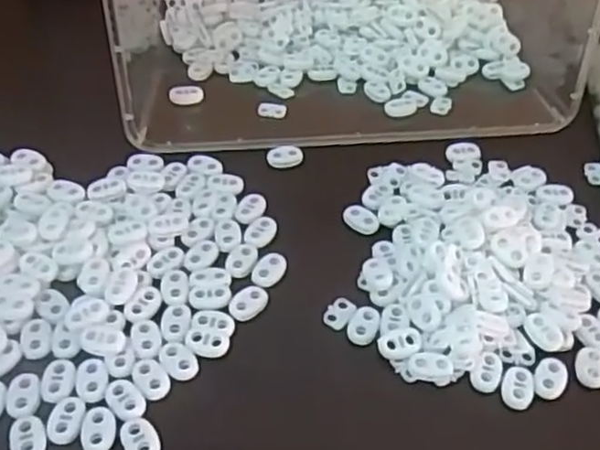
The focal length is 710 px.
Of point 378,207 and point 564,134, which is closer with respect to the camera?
point 378,207

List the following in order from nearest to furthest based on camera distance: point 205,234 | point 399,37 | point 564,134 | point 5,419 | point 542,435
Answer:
1. point 5,419
2. point 542,435
3. point 205,234
4. point 564,134
5. point 399,37

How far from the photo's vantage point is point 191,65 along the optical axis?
516mm

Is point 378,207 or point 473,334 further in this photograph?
point 378,207

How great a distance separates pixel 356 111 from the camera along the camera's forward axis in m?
0.49

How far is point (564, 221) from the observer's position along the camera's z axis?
0.43 m

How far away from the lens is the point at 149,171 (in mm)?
441

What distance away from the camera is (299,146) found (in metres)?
0.46

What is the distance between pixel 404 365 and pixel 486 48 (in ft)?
0.91

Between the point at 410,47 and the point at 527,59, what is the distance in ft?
0.29

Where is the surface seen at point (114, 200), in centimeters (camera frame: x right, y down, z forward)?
(-10.8, -1.4, 41.9)

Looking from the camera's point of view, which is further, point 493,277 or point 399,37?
point 399,37

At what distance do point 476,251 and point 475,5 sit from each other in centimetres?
23.4

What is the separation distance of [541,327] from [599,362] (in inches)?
1.32

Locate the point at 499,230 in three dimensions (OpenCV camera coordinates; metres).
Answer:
(0.112, 0.003, 0.400)

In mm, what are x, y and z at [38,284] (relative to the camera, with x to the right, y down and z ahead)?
(-137, 31, 377)

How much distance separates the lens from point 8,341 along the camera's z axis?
357 mm

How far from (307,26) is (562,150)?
206 millimetres

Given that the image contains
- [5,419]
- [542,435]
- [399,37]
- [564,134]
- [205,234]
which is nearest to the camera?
[5,419]

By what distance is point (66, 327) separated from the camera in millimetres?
361

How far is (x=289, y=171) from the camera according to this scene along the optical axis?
1.486 ft

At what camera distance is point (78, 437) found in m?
0.33

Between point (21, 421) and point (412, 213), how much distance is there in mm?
237
